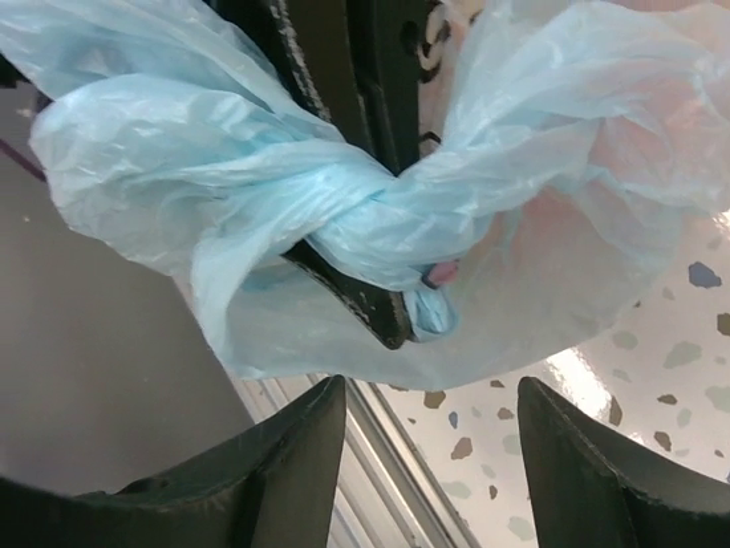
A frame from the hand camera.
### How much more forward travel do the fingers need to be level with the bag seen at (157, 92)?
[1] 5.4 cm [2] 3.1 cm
[2]

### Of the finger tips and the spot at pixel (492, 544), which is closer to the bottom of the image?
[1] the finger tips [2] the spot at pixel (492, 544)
[2]

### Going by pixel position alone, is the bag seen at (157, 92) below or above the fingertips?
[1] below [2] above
[2]

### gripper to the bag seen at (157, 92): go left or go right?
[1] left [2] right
[1]

